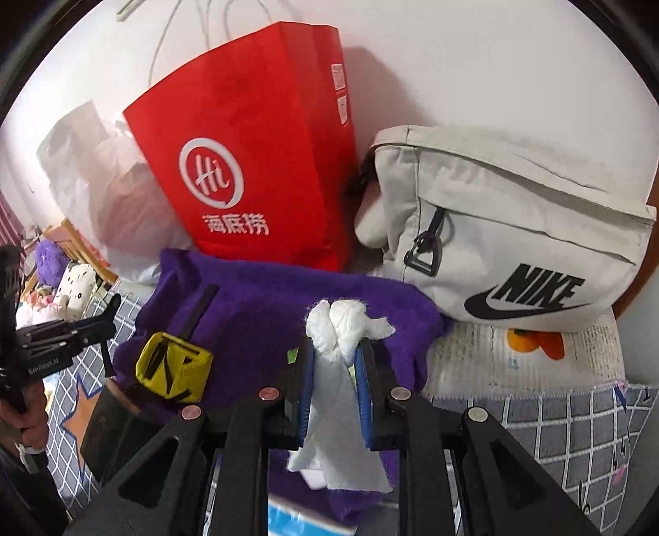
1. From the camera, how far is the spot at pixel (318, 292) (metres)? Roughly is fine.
0.28
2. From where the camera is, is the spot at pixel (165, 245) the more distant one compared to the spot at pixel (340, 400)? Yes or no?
Yes
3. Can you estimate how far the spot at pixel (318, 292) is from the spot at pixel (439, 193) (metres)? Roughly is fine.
0.16
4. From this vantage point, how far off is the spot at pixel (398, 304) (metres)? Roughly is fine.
0.23
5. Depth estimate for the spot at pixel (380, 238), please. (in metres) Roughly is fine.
0.25
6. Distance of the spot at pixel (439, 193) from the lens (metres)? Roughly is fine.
0.18
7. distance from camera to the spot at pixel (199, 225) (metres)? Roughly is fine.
0.29
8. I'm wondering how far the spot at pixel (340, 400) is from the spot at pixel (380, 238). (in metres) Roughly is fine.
0.18
